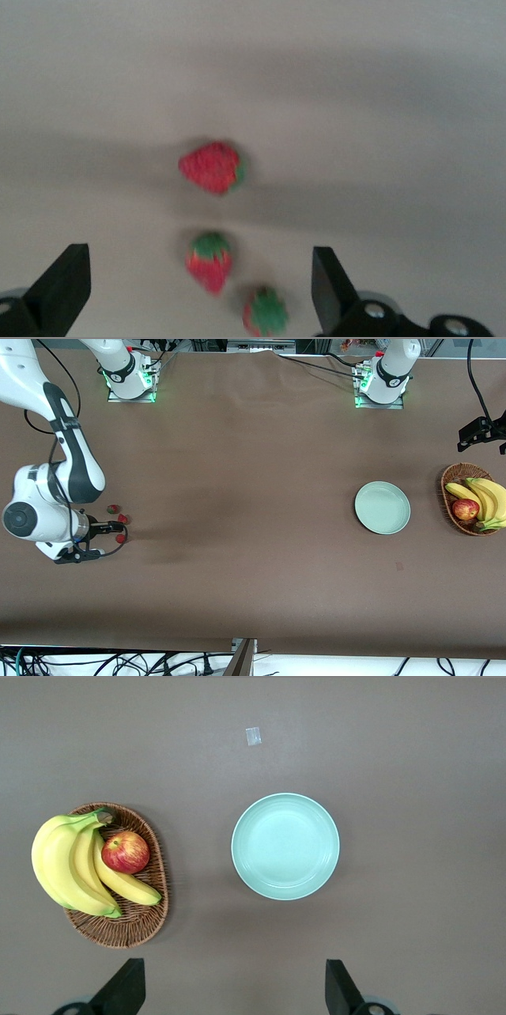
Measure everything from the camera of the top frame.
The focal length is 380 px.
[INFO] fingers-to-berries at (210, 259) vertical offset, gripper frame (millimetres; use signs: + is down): 40
